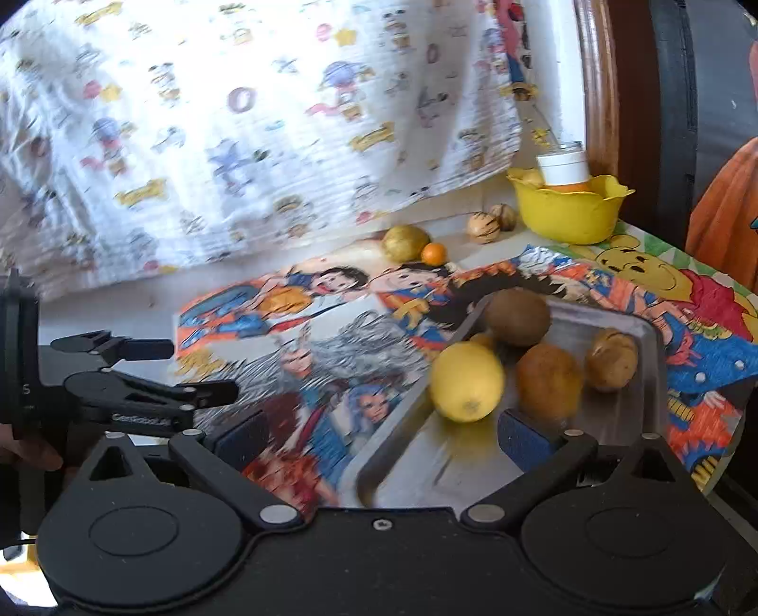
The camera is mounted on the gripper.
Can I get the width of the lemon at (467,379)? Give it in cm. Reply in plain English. To grasp the lemon at (467,379), the gripper must open about 5.2 centimetres.
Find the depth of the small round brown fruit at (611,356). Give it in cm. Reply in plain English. In this image, the depth of the small round brown fruit at (611,356) is roughly 23.0 centimetres.
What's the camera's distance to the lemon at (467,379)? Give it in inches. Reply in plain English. Seen from the camera, the lemon at (467,379) lies at a depth of 9.0 inches.
